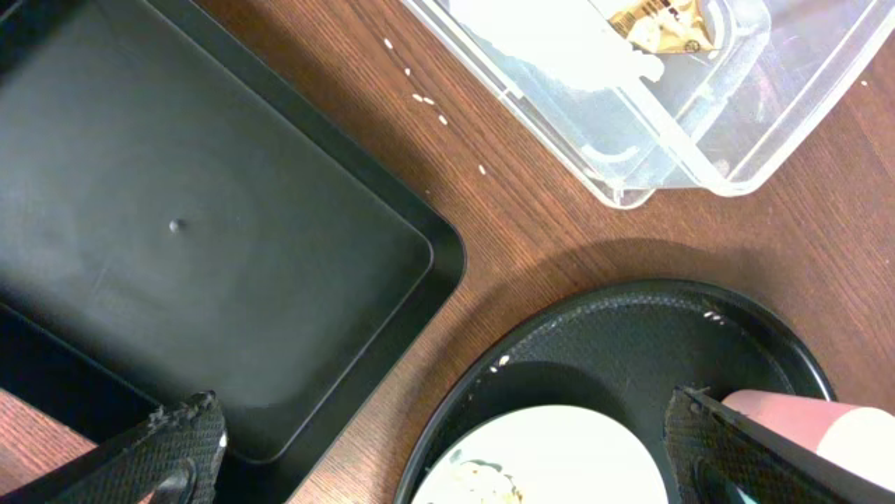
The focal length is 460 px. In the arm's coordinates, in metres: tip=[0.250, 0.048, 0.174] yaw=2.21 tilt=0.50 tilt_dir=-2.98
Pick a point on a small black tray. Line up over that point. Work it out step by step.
Small black tray: pixel (231, 265)
Spot straight below the gripper: (374, 302)
Error right in the image ~ -0.079 m
Error up in the image ~ 0.023 m
Image right, in the arm's axes = (cos(yaw), sin(yaw)) = (cos(2.21), sin(2.21)) = (-0.597, 0.803)
Image up, in the arm's axes = (-sin(yaw), cos(yaw)) = (-0.803, -0.597)
Move = error right * image right + error up * image up = -0.079 * (-0.597, 0.803) + 0.023 * (-0.803, -0.597) = (0.029, -0.077) m
Goal = tip + move = (0.250, 0.048) + (0.029, -0.077) = (0.279, -0.029) m
Length of the move = sqrt(0.029**2 + (-0.077)**2) = 0.082 m
Lined up before the move (within 0.02 m)? 0.082 >= 0.02, so no
